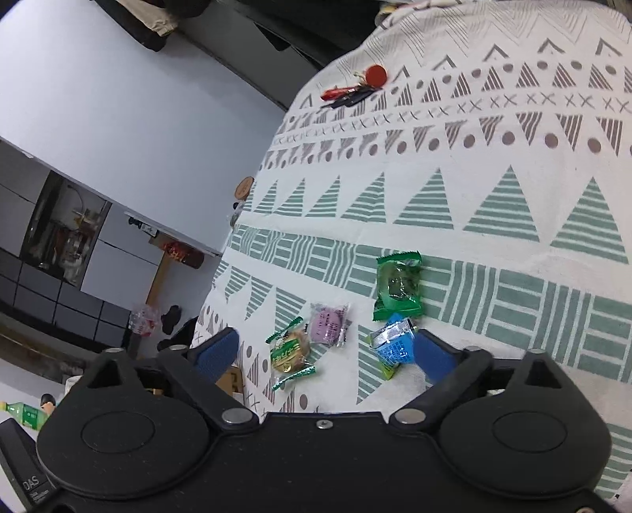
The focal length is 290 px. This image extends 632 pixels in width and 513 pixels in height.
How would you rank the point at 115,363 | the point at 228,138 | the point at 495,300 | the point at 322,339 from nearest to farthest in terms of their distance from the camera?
the point at 115,363, the point at 495,300, the point at 322,339, the point at 228,138

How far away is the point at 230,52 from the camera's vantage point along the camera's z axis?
121.2 centimetres

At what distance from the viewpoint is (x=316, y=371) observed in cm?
30.8

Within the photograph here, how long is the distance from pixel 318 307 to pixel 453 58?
40.7cm

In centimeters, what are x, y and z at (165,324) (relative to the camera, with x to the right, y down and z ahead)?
(-109.9, 44.6, 179.8)

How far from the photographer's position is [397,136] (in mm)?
357

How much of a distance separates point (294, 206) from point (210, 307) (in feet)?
0.863

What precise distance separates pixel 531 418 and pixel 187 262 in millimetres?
1987

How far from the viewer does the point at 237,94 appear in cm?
141.6

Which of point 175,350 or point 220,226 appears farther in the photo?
point 220,226

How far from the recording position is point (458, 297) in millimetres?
228

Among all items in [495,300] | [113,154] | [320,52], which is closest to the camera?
[495,300]

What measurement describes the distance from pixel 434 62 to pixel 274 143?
1.266ft

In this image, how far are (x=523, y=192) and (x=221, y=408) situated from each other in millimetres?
266

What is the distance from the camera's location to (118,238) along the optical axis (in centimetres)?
209.4

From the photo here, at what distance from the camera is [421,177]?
30.8cm

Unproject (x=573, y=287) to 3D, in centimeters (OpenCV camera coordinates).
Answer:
(18.4, 2.1, 16.0)

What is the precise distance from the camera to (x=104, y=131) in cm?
100.0

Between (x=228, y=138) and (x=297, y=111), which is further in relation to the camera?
(x=228, y=138)

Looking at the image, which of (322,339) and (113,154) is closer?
(322,339)

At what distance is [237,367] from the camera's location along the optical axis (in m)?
0.412

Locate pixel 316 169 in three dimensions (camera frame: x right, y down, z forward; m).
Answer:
(-0.013, -0.146, 0.465)

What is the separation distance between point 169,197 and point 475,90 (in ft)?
4.582
